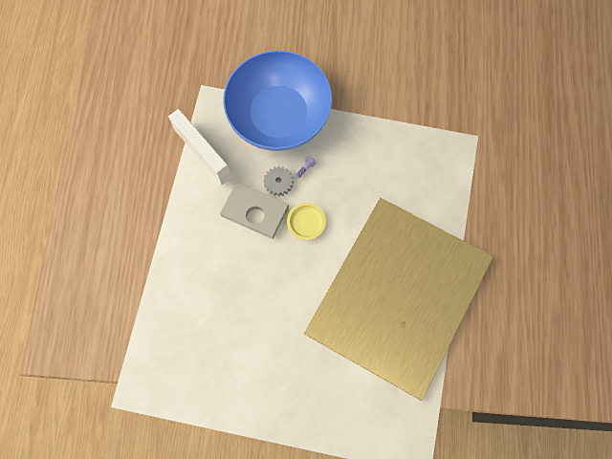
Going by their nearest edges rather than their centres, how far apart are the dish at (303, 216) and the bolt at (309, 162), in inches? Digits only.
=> 1.5
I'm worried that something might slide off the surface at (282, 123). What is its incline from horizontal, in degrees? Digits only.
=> 0
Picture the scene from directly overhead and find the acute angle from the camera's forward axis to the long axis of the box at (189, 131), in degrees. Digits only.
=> 39
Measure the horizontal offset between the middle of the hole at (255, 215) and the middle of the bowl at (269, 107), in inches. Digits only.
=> 6.4
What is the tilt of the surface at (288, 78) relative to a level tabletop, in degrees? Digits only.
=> 32
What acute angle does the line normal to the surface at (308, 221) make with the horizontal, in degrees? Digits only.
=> 90
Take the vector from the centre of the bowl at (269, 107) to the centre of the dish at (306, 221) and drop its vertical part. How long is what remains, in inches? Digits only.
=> 6.7
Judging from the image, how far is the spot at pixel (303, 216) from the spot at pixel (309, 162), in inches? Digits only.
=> 3.0
